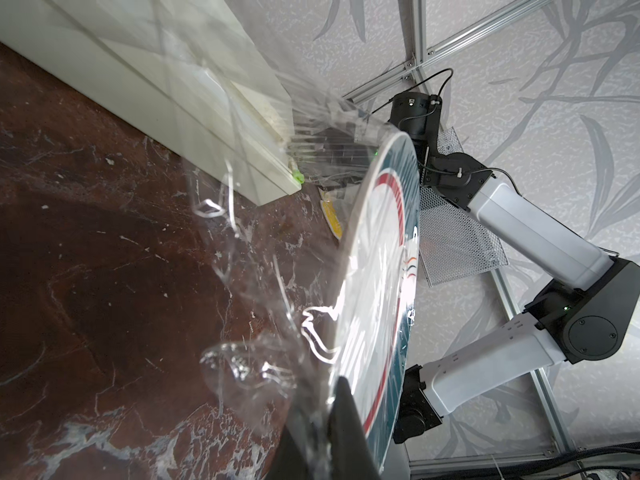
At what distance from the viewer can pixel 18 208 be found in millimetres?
166

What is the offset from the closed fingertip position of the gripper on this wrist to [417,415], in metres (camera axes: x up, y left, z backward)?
(-0.208, -0.152, -0.326)

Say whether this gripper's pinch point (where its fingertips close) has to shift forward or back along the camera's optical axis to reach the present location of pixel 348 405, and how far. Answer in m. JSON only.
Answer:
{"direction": "back", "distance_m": 0.017}

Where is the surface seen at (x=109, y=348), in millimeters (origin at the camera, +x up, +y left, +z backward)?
(-69, 144, -186)

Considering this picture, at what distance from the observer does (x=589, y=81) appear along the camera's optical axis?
0.67 metres

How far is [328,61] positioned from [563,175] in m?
0.68

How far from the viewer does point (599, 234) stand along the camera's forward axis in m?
0.63

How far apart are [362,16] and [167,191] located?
661 mm

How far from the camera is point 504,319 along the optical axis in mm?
688

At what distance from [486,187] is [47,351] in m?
0.45

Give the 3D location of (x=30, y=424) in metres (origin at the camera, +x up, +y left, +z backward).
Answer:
(-0.090, 0.152, -0.143)

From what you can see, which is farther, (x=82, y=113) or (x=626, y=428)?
(x=626, y=428)

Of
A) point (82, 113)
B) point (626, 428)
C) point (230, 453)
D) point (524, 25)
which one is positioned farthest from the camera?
point (524, 25)

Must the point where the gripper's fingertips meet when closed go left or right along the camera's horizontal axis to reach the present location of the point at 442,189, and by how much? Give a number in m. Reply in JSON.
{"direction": "right", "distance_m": 0.170}

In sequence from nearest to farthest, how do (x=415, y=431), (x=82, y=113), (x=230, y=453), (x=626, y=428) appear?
(x=82, y=113)
(x=230, y=453)
(x=415, y=431)
(x=626, y=428)

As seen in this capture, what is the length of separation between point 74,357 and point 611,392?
3.110 feet

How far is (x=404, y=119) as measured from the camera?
1.235 ft

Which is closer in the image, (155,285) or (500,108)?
(155,285)

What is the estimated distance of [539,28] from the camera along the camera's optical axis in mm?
718

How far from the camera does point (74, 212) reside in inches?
7.56

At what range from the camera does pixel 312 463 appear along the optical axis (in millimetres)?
62

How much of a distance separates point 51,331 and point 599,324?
53.5 centimetres

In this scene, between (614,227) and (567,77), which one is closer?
(614,227)

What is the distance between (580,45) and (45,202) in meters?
1.09

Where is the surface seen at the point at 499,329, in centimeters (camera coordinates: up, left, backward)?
(-13.0, -27.9, -41.1)

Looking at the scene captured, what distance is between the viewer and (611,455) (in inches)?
21.64

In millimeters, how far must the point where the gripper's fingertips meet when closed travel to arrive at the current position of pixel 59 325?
175
